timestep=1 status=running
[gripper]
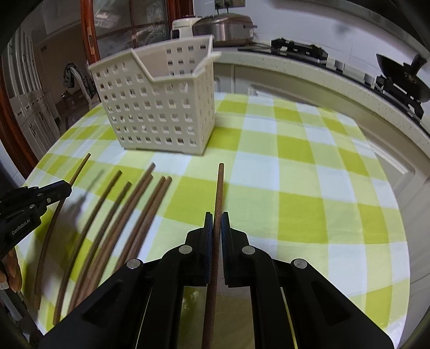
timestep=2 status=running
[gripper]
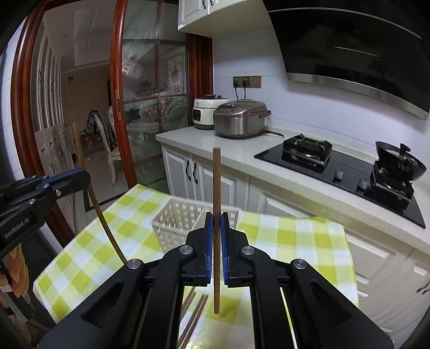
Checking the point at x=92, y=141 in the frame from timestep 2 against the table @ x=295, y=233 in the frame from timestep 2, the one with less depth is the table @ x=295, y=233 in the frame from timestep 2.
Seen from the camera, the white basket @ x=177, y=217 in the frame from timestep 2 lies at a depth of 13.7 inches.
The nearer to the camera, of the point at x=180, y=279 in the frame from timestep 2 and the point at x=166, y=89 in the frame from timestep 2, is the point at x=180, y=279 in the frame from timestep 2.
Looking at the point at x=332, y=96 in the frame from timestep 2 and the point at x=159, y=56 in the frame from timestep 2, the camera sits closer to the point at x=332, y=96 in the frame from timestep 2.
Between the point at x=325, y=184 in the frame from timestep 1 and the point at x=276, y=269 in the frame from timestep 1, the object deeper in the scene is the point at x=325, y=184 in the frame from timestep 1.
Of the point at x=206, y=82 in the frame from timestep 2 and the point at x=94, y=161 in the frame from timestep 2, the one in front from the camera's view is the point at x=206, y=82 in the frame from timestep 2.
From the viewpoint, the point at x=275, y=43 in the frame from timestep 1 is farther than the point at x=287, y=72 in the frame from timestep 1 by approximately 4.7 inches.
